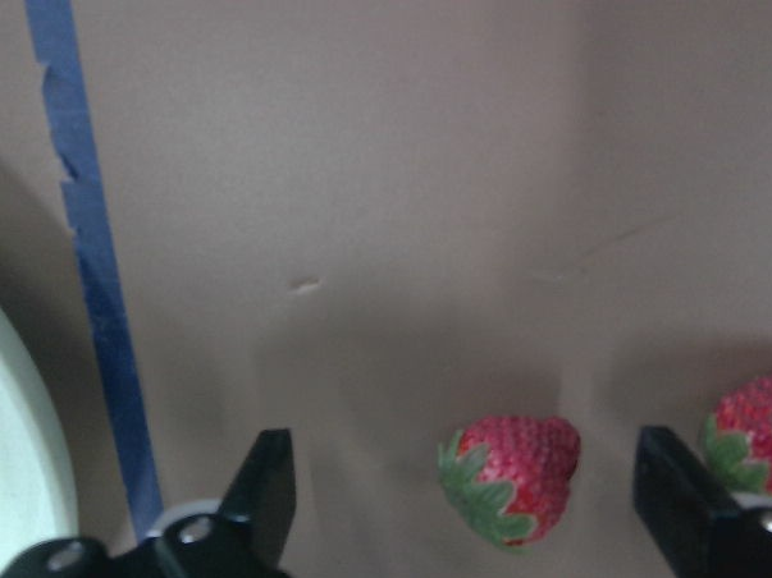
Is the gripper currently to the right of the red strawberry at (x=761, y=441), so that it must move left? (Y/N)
N
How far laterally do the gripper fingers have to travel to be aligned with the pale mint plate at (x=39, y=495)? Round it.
The sideways correction needed to align the end effector with the pale mint plate at (x=39, y=495) is 10 cm left.
